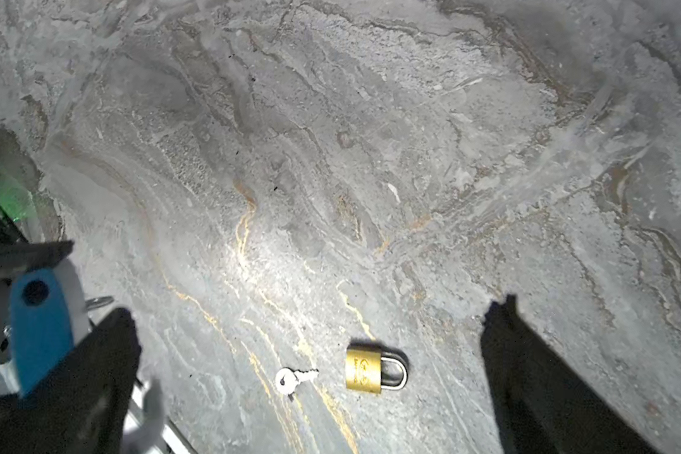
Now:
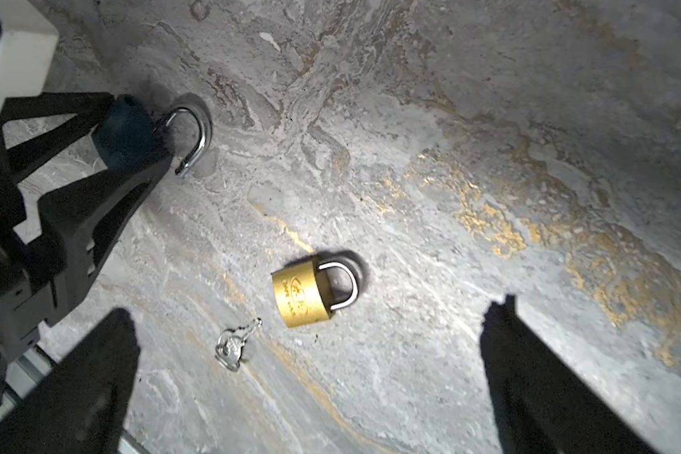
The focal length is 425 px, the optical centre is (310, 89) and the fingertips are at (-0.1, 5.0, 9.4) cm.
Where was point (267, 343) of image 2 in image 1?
[317, 388]
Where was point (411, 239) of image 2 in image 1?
[449, 363]
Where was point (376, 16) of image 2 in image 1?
[475, 220]
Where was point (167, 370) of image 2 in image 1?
[220, 377]
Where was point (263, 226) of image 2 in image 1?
[343, 310]
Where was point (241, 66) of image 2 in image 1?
[365, 196]
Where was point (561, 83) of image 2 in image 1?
[569, 317]
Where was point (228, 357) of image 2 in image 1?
[284, 387]
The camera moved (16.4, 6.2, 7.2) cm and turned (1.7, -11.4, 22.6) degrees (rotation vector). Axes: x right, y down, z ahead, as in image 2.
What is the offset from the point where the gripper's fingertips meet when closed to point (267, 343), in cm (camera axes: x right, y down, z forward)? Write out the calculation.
In image 1: (317, 388)
Lens distortion: small
With the camera's turn undone = (317, 388) rotated by (-1.7, 11.4, -22.6) degrees = (529, 378)
Disparity in x = 529 - 267 = 262 px
Pixels from centre = 529 - 310 = 219 px
Depth = (focal length * move right - pixels from centre * move ahead) / disparity = (425 * 16.4 - 219 * 7.2) / 262 = (6970 - 1576.8) / 262 = 5393.2 / 262 = 20.6 cm
Right of the camera ≈ -2.1 cm
Down from the camera ≈ 11.5 cm
Offset = (right, down, depth) - fingertips = (-2.1, 11.5, 20.6) - (-0.1, 5.0, 9.4) = (-2.0, 6.5, 11.2) cm
Would closing now pinch that exact spot? no
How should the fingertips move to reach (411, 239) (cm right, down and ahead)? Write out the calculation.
In image 1: (449, 363)
Lens distortion: small
With the camera's turn undone = (449, 363) rotated by (-1.7, 11.4, -22.6) degrees = (668, 312)
Disparity in x = 668 - 411 = 257 px
Pixels from centre = 668 - 310 = 358 px
Depth = (focal length * move right - pixels from centre * move ahead) / disparity = (425 * 16.4 - 358 * 7.2) / 257 = (6970 - 2577.6) / 257 = 4392.4 / 257 = 17.1 cm
Right of the camera ≈ 4.1 cm
Down from the camera ≈ 5.6 cm
Offset = (right, down, depth) - fingertips = (4.1, 5.6, 17.1) - (-0.1, 5.0, 9.4) = (4.2, 0.6, 7.7) cm
Would closing now pinch that exact spot? no
